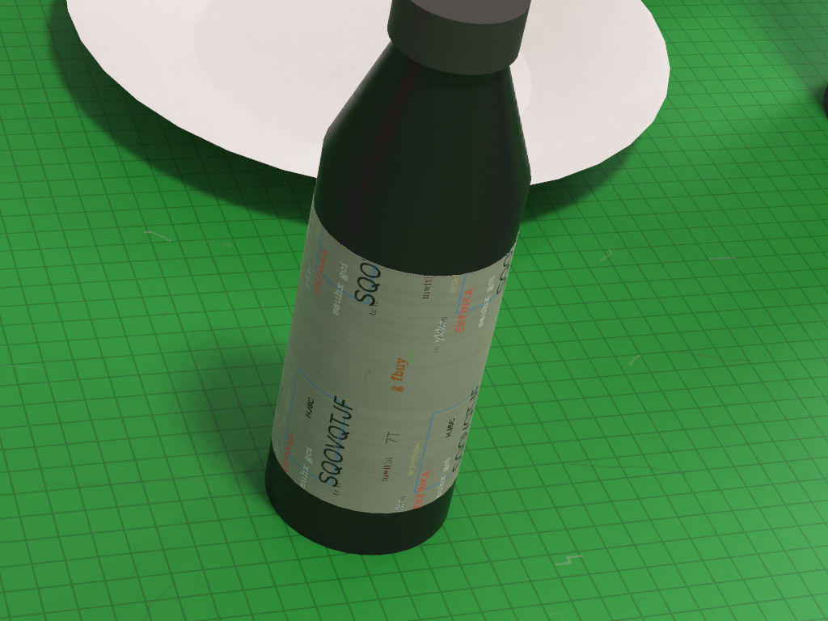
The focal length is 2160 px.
Question: Point column 633, row 133 — depth?
a: 48.9 cm
b: 34.9 cm
c: 24.9 cm
d: 68.4 cm
Answer: d

Question: What depth would a depth sensor at the camera report for the bottle at column 402, row 280?
a: 49.3 cm
b: 97.6 cm
c: 35.1 cm
d: 69.4 cm
Answer: a

Question: Depth estimate for point column 606, row 123, please.
a: 127.5 cm
b: 234.0 cm
c: 429.2 cm
d: 69.5 cm
Answer: d

